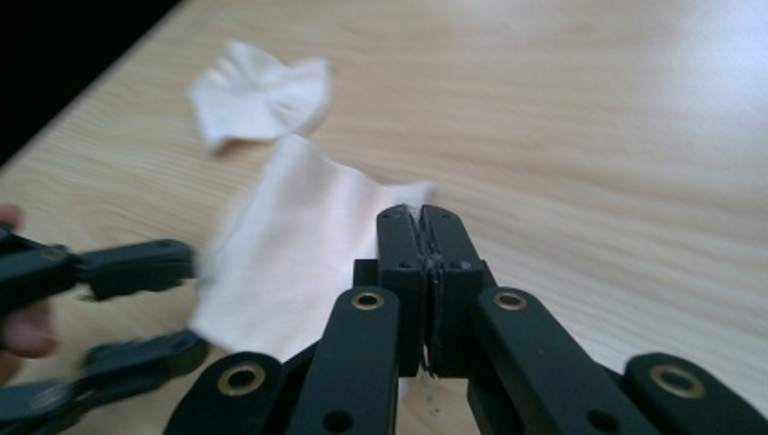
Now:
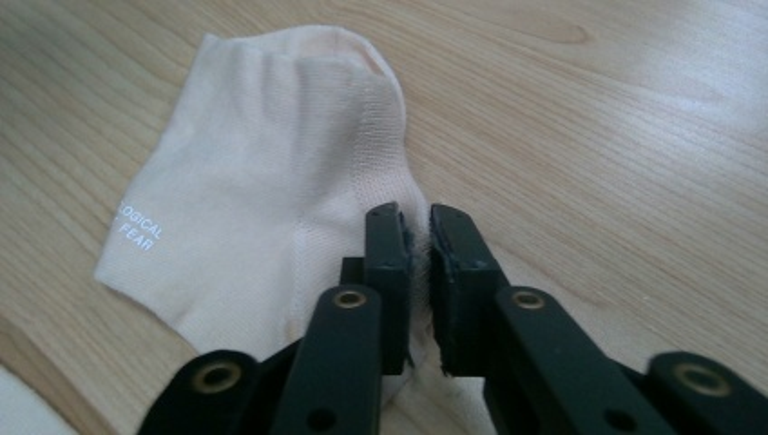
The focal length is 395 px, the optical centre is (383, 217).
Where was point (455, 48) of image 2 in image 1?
[433, 61]
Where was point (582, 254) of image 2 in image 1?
[526, 127]
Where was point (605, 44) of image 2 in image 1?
[520, 26]
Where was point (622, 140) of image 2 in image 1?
[539, 68]
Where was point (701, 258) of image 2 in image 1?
[596, 106]
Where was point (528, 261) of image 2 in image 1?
[497, 141]
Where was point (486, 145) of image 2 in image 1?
[462, 99]
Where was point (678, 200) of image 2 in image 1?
[577, 84]
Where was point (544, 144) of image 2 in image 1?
[494, 86]
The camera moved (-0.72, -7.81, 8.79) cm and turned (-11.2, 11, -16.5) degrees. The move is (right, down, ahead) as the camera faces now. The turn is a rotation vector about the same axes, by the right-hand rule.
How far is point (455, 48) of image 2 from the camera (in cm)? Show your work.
Match in image 1: (433, 61)
Lens distortion: small
Without the rotation = (433, 61) rotated by (11.2, -11, 16.5) degrees = (416, -20)
Shift in y = -20 - 48 = -68 px
Pixels from centre = -20 - 217 = -237 px
Depth = (focal length · move down - pixels from centre · move ahead) / shift = (395 · (-7.81) - (-237) · 8.79) / (-68) = (-3084.95 - (-2083.23)) / (-68) = -1001.72 / (-68) = 14.7 cm
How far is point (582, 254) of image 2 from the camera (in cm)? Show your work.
Match in image 1: (526, 127)
Lens distortion: small
Without the rotation = (526, 127) rotated by (11.2, -11, 16.5) degrees = (481, 84)
Shift in y = 84 - 254 = -170 px
Pixels from centre = 84 - 217 = -133 px
Depth = (focal length · move down - pixels from centre · move ahead) / shift = (395 · (-7.81) - (-133) · 8.79) / (-170) = (-3084.95 - (-1169.07)) / (-170) = -1915.88 / (-170) = 11.3 cm
